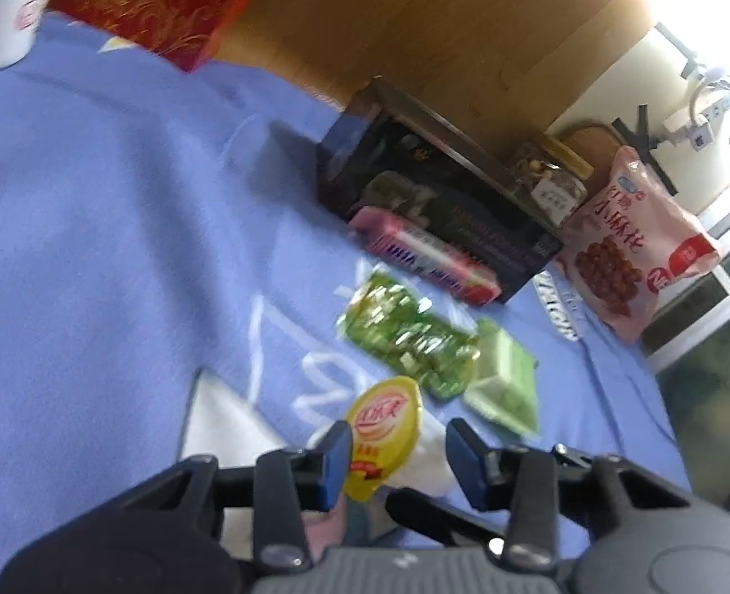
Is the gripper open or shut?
The gripper is open, with a gap between its two fingers.
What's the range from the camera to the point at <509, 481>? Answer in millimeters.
92
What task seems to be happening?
The gripper seems to be about to pick up the small cup with the yellow lid.
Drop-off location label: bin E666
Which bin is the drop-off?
The drop-off is bin E666.
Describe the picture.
A black gripper with blue fingertips reaches over a blue cloth holding a yellow-lidded cup, green packets, a pink candy pack, a dark box, a jar and a pink snack bag.
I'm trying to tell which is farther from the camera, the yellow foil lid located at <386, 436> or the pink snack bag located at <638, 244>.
pink snack bag
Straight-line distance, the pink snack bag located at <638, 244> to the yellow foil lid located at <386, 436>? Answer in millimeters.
546
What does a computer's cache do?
It keeps frequently used data close at hand so it can be reached faster.
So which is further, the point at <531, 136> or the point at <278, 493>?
point at <531, 136>
